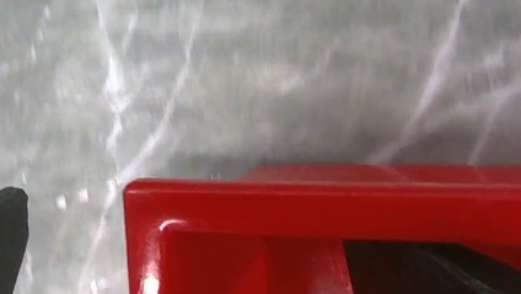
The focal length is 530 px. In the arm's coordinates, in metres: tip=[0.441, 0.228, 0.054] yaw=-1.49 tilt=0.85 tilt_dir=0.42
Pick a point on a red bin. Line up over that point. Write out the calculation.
Red bin: at (408, 210)
Going straight down, the gripper lands at: (180, 199)
Offset right in the picture: about 0.059 m
Offset up in the picture: about 0.008 m (as if seen from straight overhead; perspective puts the point's pixel below the landing spot)
Picture right, in the arm's axes = (cos(yaw), sin(yaw)) = (cos(-1.49), sin(-1.49)) = (0.081, -0.997)
Picture up, in the arm's axes = (-sin(yaw), cos(yaw)) = (0.997, 0.081)
Move = offset right * picture right + offset up * picture up = 0.059 * (0.081, -0.997) + 0.008 * (0.997, 0.081) = (0.013, -0.058) m
Goal = tip + move = (0.441, 0.228) + (0.013, -0.058) = (0.454, 0.170) m
Length of the move = sqrt(0.013^2 + (-0.058)^2) = 0.059 m
Lined up before moving (within 0.02 m)? 0.059 >= 0.02, so no
